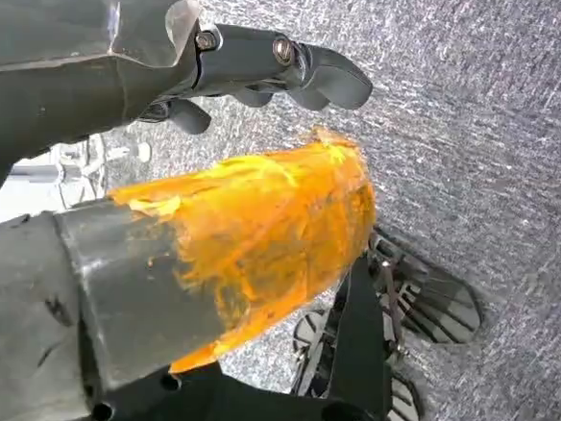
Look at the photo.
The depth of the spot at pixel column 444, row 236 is 23.8in.
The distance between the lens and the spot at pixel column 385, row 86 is 25.7in.
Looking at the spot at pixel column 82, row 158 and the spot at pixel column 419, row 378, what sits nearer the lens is the spot at pixel column 419, row 378.
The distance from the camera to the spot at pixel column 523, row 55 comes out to 21.2in.
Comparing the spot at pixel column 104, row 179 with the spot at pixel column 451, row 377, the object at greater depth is the spot at pixel column 104, row 179.
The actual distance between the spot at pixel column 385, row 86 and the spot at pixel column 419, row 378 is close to 17.9in.
